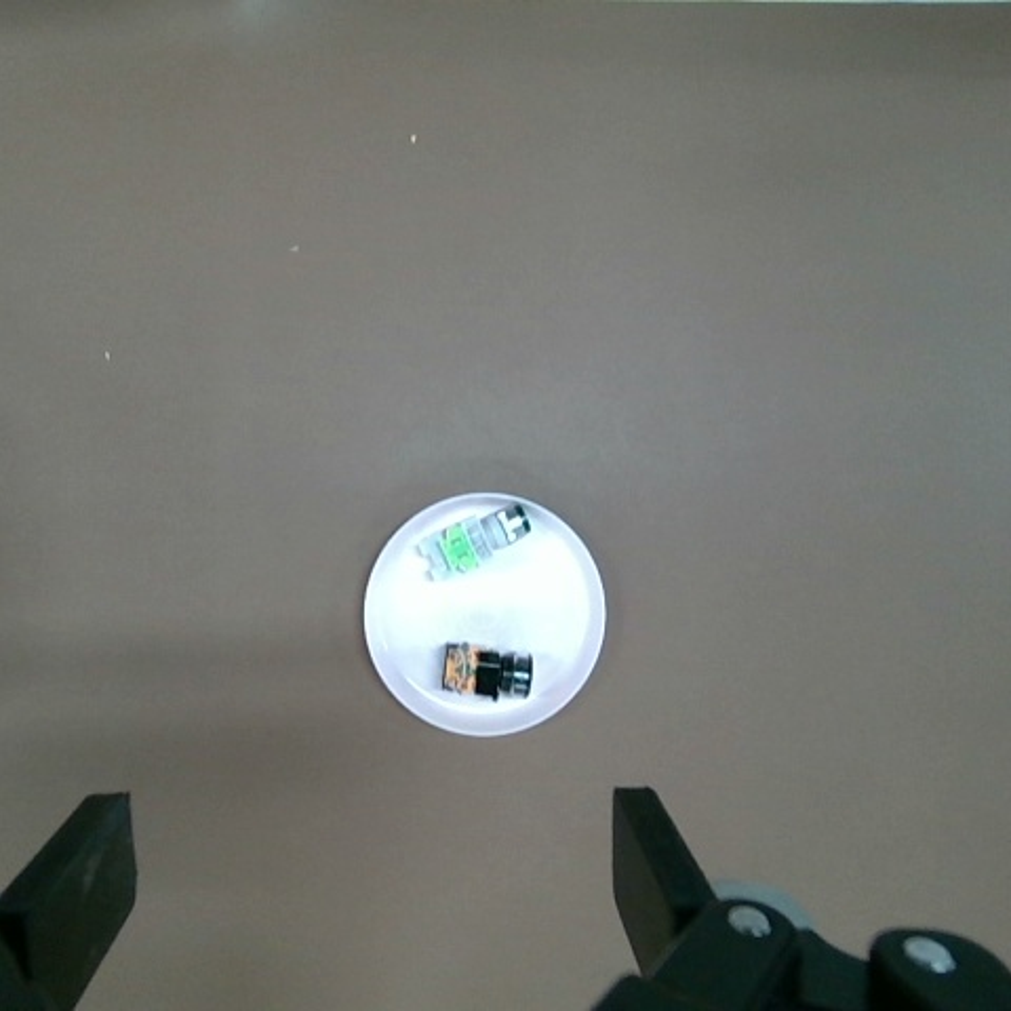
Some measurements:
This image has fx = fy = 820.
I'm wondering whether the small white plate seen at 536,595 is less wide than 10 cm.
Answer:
No
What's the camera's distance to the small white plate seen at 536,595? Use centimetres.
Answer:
63.6 cm
